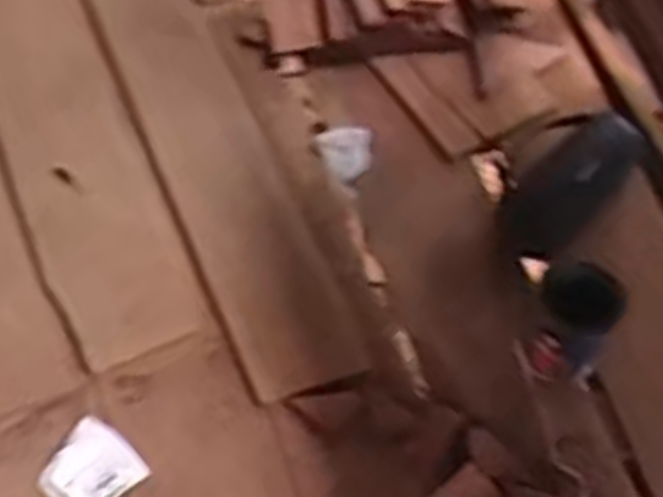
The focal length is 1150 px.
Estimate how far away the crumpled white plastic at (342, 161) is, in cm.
166.0
